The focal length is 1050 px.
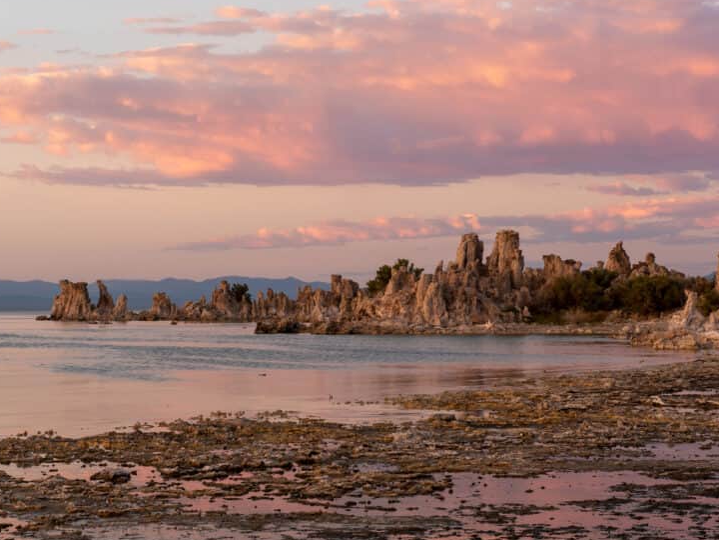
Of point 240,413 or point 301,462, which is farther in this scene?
point 240,413

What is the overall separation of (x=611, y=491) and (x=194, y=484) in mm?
10796

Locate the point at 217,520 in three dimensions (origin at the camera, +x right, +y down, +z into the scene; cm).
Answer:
(-315, 555, 2299)

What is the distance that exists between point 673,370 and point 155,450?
4992 centimetres

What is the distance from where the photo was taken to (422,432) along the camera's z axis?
38.6 metres

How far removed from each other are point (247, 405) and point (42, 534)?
3078cm

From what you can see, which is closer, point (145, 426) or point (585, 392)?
point (145, 426)

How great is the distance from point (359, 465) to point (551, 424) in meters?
12.8

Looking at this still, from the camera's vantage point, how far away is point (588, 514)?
23944 millimetres

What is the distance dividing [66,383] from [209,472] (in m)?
42.5

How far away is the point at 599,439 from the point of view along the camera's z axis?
36.5 metres

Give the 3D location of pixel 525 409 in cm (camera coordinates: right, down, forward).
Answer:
(740, 623, 4724)

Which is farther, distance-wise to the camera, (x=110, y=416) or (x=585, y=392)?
(x=585, y=392)

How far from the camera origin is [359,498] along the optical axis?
25721 mm

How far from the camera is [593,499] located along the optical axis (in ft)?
84.5

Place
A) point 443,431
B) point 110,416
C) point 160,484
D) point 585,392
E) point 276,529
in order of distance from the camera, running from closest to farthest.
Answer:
1. point 276,529
2. point 160,484
3. point 443,431
4. point 110,416
5. point 585,392

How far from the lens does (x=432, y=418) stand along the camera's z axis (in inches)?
1699

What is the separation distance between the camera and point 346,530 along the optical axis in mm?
22010

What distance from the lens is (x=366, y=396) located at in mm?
58123

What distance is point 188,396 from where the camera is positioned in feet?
192

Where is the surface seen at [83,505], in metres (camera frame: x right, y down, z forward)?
(-6.52, 5.56, 24.33)

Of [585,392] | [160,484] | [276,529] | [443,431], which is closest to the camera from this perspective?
[276,529]

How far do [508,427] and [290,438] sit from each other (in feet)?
29.5
